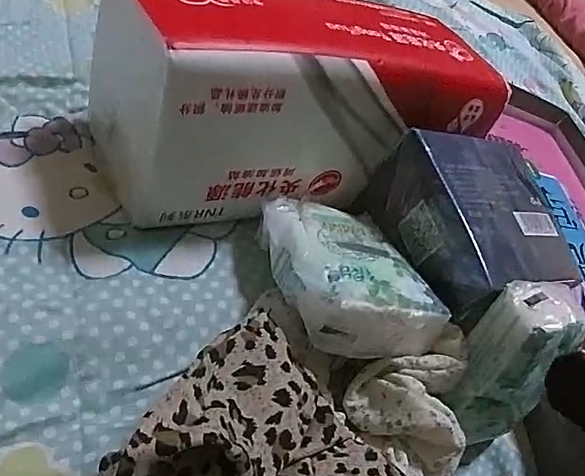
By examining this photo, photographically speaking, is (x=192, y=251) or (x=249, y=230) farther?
(x=249, y=230)

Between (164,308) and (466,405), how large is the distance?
0.386 feet

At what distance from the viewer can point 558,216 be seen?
360 millimetres

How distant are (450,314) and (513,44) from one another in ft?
1.78

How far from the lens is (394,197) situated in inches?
8.71

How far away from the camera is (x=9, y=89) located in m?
0.22

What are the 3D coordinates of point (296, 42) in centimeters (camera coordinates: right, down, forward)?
(0.5, -6.8, 17.6)

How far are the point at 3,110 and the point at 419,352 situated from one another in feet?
0.66

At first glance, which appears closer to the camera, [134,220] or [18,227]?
[18,227]

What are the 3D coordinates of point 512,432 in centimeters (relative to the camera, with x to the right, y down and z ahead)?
(11.3, 8.5, 23.2)

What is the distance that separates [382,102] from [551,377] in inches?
4.51

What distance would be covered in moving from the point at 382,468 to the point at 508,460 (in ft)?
0.34

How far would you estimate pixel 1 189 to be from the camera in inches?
7.27

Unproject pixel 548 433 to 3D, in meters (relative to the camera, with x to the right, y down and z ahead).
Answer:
(0.131, 0.083, 0.226)

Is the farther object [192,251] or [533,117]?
[533,117]

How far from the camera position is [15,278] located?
16.2 centimetres

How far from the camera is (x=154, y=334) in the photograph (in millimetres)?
173

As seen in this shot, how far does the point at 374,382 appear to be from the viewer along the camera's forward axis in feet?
0.61

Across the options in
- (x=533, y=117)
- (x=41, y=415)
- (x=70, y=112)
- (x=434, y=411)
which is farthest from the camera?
(x=533, y=117)

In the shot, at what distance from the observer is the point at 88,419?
146 millimetres

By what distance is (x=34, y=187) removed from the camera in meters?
0.19

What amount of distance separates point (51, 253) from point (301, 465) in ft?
0.37

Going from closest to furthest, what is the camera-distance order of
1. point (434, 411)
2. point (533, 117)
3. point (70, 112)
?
1. point (434, 411)
2. point (70, 112)
3. point (533, 117)
